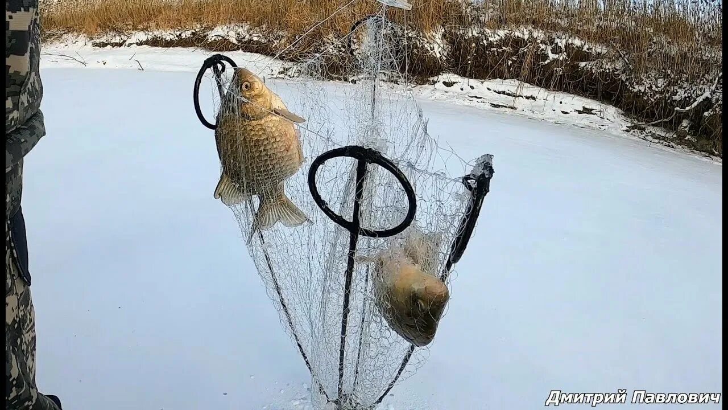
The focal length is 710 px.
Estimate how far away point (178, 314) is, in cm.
170.0
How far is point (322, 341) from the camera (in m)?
1.32
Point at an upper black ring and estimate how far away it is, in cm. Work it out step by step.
Pixel: (198, 80)
Edge pixels: (199, 121), (218, 54)
Apparent size = √((218 − 199)² + (121 − 54)²) = 70 px
Physical size ≈ 11.8 cm
Depth = focal length × physical size / apparent size = 710 × 11.8 / 70 = 119.7 cm
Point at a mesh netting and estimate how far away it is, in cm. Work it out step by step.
Pixel: (311, 233)
Edge pixels: (326, 46), (358, 405)
Apparent size = √((358 − 326)² + (405 − 46)²) = 360 px
Physical size ≈ 63.7 cm
Depth = focal length × physical size / apparent size = 710 × 63.7 / 360 = 125.6 cm
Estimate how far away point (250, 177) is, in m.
1.15
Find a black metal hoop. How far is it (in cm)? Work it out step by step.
Pixel: (366, 159)
Edge pixels: (315, 159), (412, 220)
Apparent size = √((412 − 315)² + (220 − 159)²) = 115 px
Physical size ≈ 16.3 cm
Depth = focal length × physical size / apparent size = 710 × 16.3 / 115 = 100.6 cm
